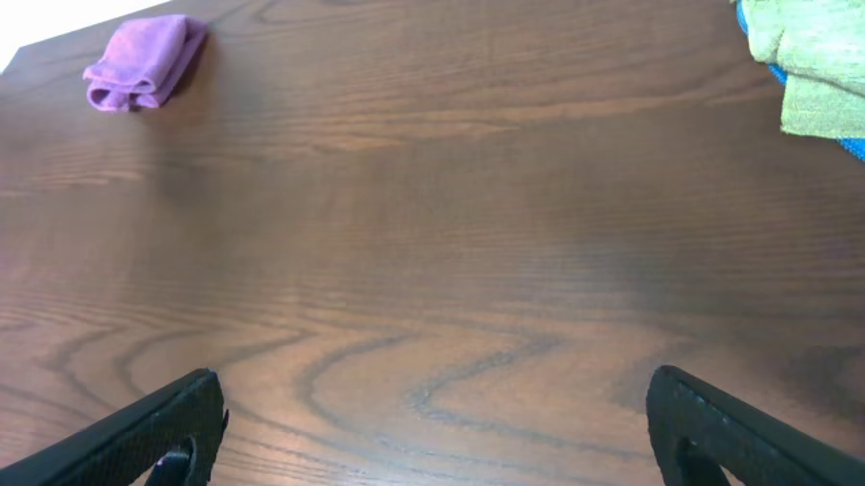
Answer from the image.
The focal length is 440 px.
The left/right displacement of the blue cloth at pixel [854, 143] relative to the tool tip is 27.1 cm right.
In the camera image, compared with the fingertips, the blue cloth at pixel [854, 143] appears higher.
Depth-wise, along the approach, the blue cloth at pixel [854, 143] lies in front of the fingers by 20.9 cm.
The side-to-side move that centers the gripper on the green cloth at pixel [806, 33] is 24.3 cm right.
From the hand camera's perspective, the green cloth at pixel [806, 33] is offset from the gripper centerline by 7.7 cm up.
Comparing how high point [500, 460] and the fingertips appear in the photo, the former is lower.
